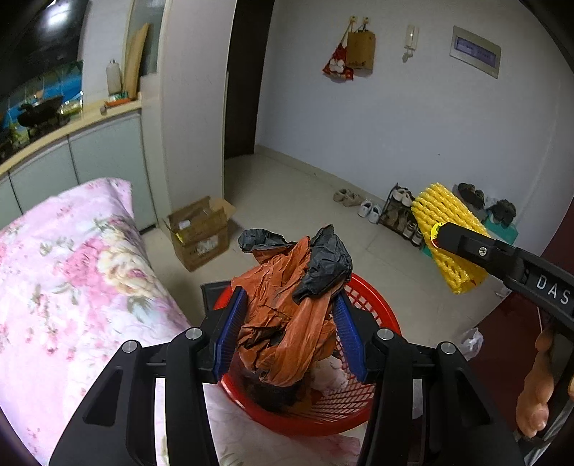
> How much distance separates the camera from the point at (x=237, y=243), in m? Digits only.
1.215
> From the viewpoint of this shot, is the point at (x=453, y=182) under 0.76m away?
No.
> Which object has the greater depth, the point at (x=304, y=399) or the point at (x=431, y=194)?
point at (x=304, y=399)
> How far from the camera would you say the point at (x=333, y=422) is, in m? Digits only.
0.137
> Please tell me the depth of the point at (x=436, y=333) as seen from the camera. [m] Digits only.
0.896
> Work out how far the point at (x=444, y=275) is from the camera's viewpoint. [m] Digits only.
0.119
